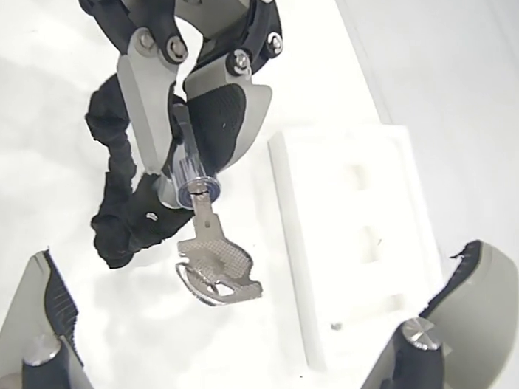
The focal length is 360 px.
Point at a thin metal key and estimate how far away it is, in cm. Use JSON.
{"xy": [217, 266], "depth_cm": 12.7}
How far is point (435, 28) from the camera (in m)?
1.463
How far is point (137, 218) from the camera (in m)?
0.182
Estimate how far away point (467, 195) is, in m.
1.384
